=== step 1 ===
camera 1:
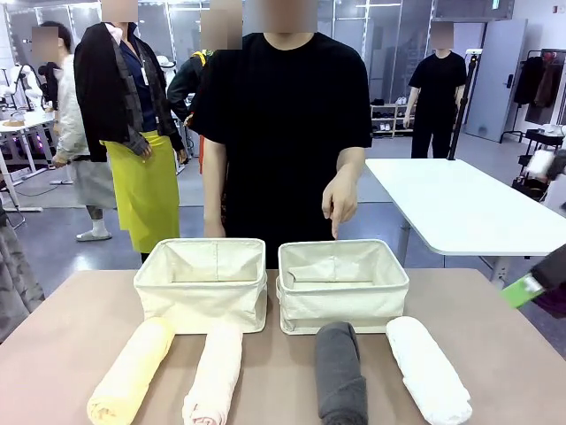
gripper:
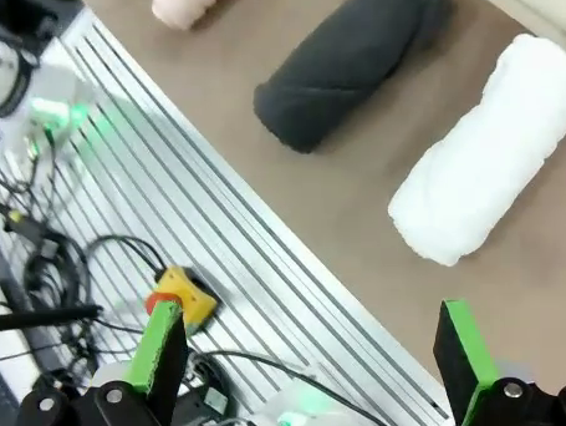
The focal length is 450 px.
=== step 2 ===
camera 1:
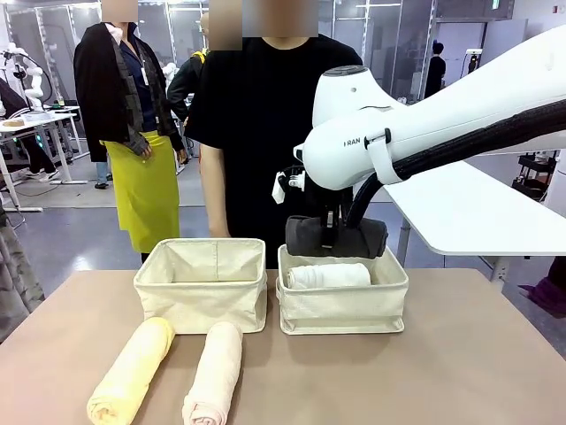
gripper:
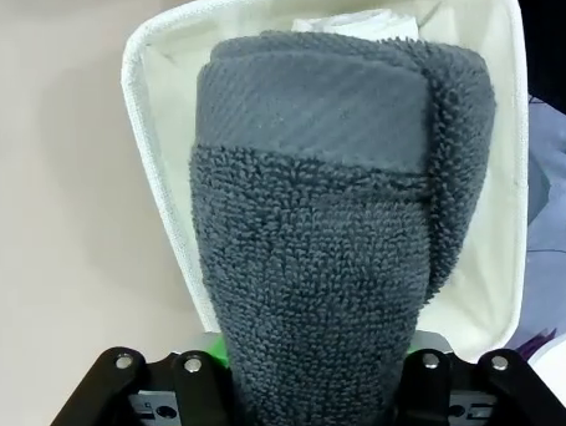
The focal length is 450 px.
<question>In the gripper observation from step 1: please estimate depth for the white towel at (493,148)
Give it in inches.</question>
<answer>12.5</answer>
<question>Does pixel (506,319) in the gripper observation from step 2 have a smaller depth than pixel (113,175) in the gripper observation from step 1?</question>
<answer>Yep</answer>
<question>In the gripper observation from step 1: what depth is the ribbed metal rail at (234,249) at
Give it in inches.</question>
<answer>25.8</answer>
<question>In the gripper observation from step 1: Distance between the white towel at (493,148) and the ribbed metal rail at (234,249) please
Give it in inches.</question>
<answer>16.6</answer>
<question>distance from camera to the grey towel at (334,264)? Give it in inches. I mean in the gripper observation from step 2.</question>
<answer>3.4</answer>
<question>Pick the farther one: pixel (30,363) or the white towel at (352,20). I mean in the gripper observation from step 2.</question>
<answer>pixel (30,363)</answer>
